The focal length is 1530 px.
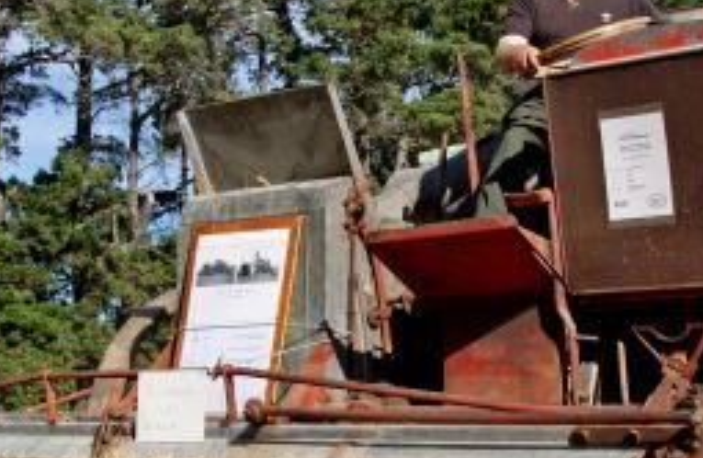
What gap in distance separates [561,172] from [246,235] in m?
1.89

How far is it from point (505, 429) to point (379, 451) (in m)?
0.51

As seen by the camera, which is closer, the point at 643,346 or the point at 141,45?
the point at 643,346

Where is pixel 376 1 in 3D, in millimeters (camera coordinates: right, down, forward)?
(546, -4918, 33280)

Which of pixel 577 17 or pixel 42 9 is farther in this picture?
pixel 42 9

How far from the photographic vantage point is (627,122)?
5881 millimetres

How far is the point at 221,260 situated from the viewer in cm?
737

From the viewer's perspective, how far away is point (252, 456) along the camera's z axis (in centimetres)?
586

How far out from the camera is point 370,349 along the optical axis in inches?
271

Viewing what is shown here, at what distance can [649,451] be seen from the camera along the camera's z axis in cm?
488

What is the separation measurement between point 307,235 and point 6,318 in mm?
22531

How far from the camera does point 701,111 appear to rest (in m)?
5.72

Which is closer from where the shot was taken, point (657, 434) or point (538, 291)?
point (657, 434)

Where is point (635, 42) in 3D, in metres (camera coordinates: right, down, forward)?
(1.16, -0.76, 6.24)

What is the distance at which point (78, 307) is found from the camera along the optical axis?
99.6ft

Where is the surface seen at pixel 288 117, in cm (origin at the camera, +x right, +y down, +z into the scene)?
(-31, -54, 748)

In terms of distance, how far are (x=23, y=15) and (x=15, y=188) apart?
361cm

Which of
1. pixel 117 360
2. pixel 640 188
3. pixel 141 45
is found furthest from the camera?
pixel 141 45

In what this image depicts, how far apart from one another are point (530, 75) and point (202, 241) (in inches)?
76.0

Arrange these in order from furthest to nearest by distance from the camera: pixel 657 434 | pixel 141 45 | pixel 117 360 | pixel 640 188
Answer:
pixel 141 45 > pixel 117 360 > pixel 640 188 > pixel 657 434

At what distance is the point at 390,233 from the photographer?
5888mm

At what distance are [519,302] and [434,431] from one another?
0.83 meters

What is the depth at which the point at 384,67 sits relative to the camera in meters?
32.3
